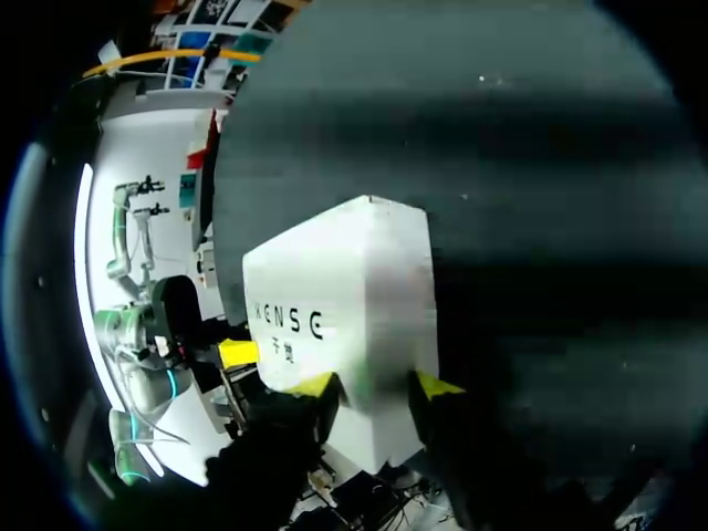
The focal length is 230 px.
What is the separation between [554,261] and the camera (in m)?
0.08

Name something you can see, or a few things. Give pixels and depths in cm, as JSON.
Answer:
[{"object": "box", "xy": [354, 299], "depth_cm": 9.2}]

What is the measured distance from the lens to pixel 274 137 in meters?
0.24

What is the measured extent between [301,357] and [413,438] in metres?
0.08

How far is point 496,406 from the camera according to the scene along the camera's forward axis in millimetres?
102

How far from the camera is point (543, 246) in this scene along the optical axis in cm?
7.9

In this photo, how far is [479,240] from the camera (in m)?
0.10

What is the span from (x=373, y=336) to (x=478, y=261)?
0.06 metres

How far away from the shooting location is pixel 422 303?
109 millimetres

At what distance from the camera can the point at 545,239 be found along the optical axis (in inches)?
3.08

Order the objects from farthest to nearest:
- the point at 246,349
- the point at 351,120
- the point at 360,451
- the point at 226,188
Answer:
the point at 226,188
the point at 246,349
the point at 351,120
the point at 360,451

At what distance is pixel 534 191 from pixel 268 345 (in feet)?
0.70

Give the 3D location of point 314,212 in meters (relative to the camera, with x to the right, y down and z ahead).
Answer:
(-0.048, -0.061, 0.190)

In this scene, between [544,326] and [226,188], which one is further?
[226,188]

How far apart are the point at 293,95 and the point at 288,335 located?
0.882 feet

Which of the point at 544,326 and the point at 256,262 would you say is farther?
the point at 256,262

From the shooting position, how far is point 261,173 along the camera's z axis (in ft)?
0.89

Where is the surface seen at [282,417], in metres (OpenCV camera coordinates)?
(-0.031, 0.048, 0.068)
